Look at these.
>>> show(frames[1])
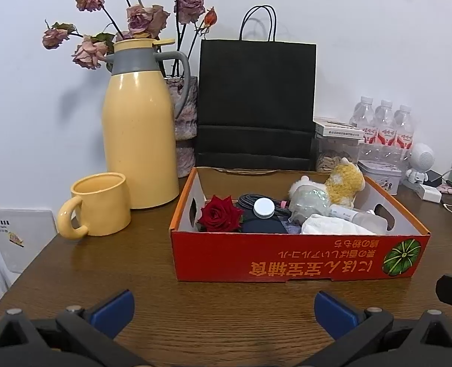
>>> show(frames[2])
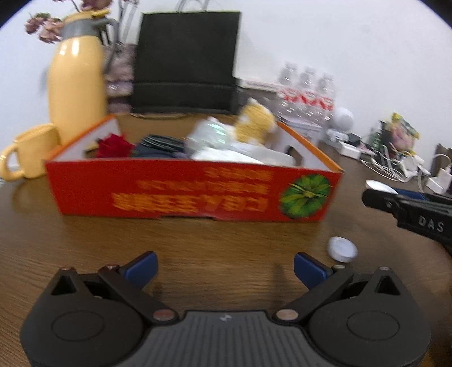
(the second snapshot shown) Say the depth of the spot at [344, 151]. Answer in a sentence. The depth is 50.8 cm.
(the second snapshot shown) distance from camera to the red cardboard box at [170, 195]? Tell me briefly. Around 19.4 cm.
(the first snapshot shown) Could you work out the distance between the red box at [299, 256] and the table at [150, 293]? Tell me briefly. Close to 17.4 cm.
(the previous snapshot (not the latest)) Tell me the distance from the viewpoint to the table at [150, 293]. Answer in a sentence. It's roughly 28.9 cm from the lens.
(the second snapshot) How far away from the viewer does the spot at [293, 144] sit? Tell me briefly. 31.8 cm from the camera.
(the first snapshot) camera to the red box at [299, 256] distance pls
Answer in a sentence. That's 29.0 cm.
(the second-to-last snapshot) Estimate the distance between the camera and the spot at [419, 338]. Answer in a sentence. It's 6.0 cm away.
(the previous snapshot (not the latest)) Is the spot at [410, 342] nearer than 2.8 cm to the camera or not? no
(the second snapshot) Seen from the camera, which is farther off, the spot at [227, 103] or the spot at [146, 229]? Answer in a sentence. The spot at [227, 103] is farther.
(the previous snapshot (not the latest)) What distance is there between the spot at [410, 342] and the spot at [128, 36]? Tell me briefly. approx 58.4 cm
